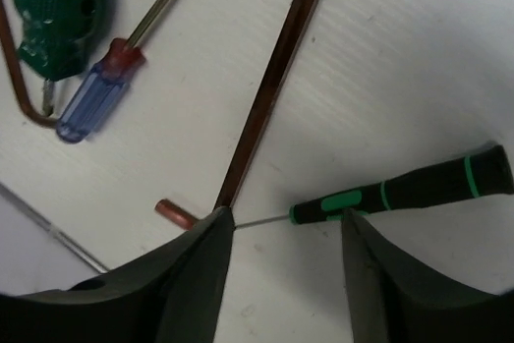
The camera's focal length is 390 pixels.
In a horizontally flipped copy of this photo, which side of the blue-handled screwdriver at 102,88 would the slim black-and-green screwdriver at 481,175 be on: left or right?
left
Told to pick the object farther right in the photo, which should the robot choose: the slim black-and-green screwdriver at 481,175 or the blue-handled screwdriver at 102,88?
the slim black-and-green screwdriver
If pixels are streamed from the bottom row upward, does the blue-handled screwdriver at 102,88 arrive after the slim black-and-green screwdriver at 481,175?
yes
